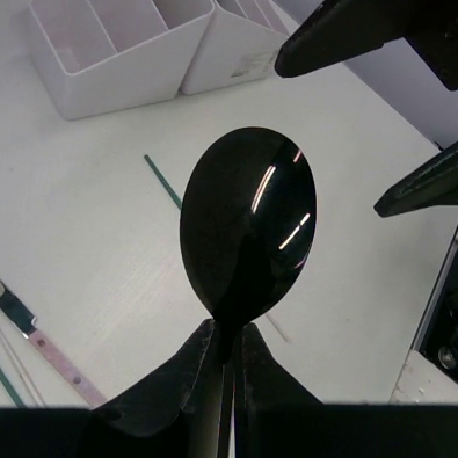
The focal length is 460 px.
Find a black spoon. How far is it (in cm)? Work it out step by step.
Pixel: (249, 220)
Edge pixels: (248, 128), (248, 322)
Span in pixels = 322 − 128 = 194 px
True span ≈ 5.4 cm
Depth = focal length × true span ÷ span in pixels = 460 × 5.4 ÷ 194 = 12.8 cm
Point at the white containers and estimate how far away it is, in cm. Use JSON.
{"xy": [118, 81], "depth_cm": 46.1}
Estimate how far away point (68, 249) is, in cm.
43.8
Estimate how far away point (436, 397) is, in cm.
55.8
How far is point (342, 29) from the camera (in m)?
0.18
